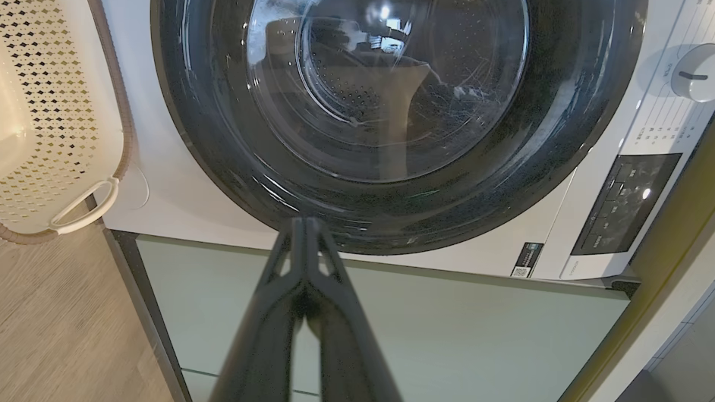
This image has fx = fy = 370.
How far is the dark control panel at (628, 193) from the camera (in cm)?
45.5
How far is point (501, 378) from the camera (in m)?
0.619
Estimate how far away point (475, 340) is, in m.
0.589
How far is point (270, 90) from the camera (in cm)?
46.9
